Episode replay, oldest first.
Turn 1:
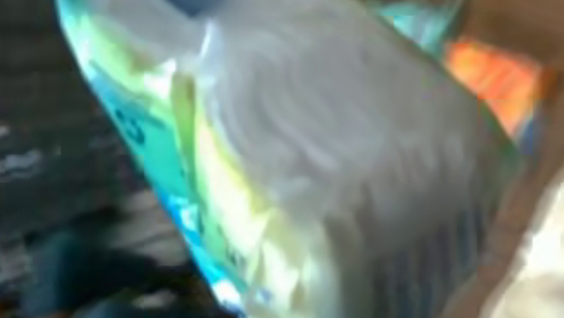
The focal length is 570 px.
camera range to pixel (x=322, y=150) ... 6.6 centimetres
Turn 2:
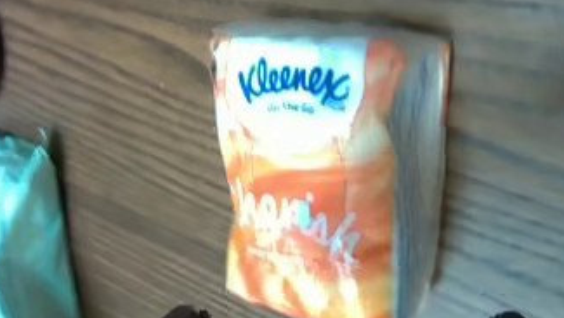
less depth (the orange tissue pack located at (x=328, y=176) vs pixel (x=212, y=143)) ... the orange tissue pack located at (x=328, y=176)
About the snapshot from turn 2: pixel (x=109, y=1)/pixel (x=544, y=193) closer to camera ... pixel (x=544, y=193)
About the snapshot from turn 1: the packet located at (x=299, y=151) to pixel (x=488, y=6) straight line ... 27.2 centimetres
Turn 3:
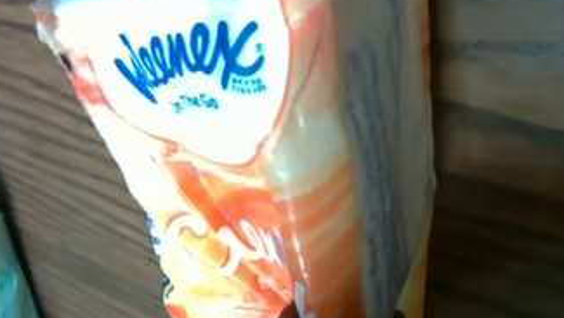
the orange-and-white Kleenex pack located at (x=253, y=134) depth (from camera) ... 7.0 centimetres
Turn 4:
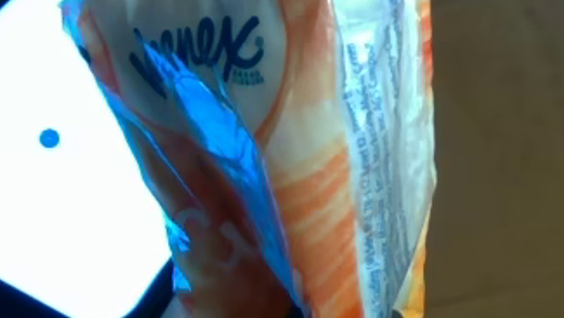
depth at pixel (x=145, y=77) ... 8.2 centimetres
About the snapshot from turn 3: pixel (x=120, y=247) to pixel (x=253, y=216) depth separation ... 7.5 centimetres
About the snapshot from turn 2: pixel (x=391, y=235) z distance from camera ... 12.6 centimetres
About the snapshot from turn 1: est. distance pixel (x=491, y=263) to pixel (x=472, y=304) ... 3.6 centimetres
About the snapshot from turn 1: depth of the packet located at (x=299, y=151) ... 6.6 centimetres
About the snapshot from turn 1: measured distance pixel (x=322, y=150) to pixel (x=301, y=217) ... 0.9 centimetres
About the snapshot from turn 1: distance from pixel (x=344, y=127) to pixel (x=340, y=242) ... 1.5 centimetres
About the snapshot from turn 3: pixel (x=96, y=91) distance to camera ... 8.8 centimetres
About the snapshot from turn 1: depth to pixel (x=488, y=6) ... 29.9 centimetres
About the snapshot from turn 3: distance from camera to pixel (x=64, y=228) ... 17.1 centimetres
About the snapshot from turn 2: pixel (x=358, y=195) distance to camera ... 12.2 centimetres
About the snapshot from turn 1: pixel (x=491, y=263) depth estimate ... 33.2 centimetres
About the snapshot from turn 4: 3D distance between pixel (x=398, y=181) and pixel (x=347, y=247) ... 1.4 centimetres
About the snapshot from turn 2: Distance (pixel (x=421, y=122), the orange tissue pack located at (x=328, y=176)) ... 2.5 centimetres
